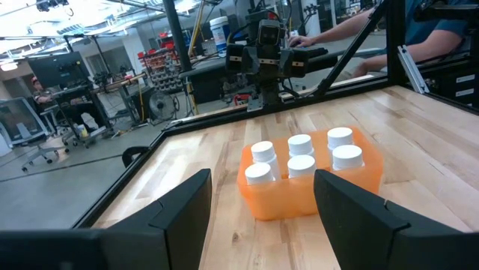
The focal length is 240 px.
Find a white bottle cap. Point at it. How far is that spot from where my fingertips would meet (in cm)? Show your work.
Where the fingertips would meet: pixel (264, 180), depth ≈ 11.0 cm
White bottle cap: pixel (301, 163), depth ≈ 31.8 cm
Ahead = object depth − fingertip depth = 31.8 − 11.0 = 20.8 cm
Right of the fingertips ≈ 6.9 cm
Down from the fingertips ≈ 1.5 cm
Distance = √(ahead² + right² + down²) = √(20.8² + 6.9² + 1.5²) = 22.0 cm
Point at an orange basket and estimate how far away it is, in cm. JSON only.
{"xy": [280, 199], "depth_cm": 32.0}
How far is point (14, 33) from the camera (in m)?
3.58
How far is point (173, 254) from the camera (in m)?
0.06
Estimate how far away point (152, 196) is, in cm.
47.1
